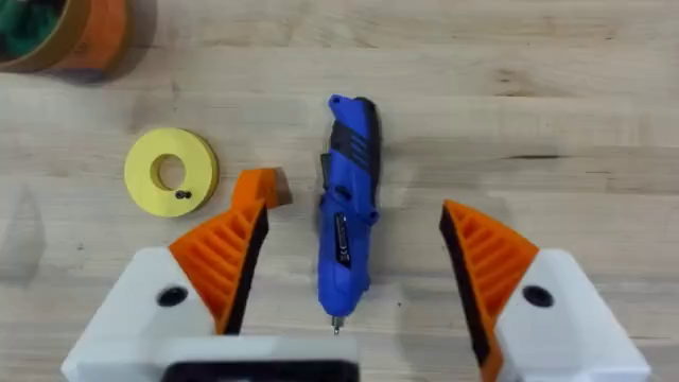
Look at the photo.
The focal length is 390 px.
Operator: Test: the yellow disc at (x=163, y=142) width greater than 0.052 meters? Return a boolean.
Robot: true
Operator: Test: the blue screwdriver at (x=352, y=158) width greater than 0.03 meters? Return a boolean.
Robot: true
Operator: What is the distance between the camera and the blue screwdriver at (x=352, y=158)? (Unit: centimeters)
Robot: Depth: 34.8 centimeters.
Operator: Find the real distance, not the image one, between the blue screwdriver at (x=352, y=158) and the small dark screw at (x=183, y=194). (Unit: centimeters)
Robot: Looks like 16.6 centimeters.
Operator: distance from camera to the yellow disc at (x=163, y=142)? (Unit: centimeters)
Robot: It's 37.9 centimeters away.
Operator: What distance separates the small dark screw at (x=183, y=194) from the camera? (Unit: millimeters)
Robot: That's 370 millimeters.
